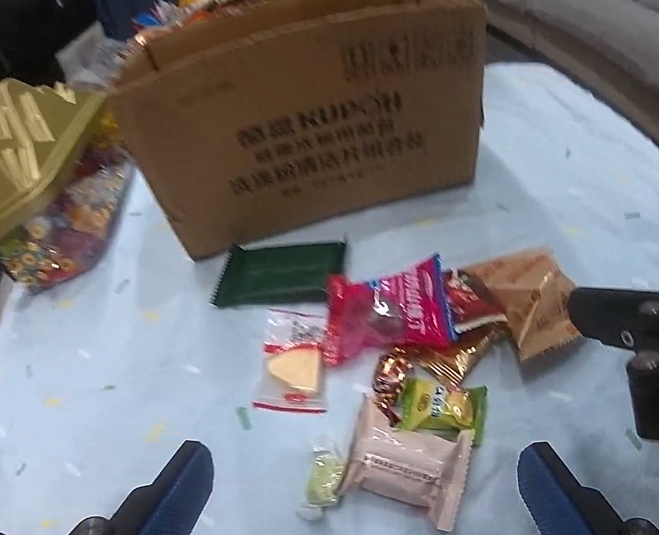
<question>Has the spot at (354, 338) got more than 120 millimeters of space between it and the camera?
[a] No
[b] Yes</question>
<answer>b</answer>
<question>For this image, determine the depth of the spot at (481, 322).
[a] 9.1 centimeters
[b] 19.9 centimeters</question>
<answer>b</answer>
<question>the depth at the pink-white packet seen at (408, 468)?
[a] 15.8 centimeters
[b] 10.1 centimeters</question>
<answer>a</answer>
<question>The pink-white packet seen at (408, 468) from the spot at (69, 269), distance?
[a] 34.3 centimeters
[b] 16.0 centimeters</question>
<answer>a</answer>
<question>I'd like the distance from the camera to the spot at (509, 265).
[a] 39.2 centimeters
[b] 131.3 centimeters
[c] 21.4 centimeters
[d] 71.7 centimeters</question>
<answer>c</answer>
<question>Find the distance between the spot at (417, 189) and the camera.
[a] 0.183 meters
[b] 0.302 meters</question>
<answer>b</answer>
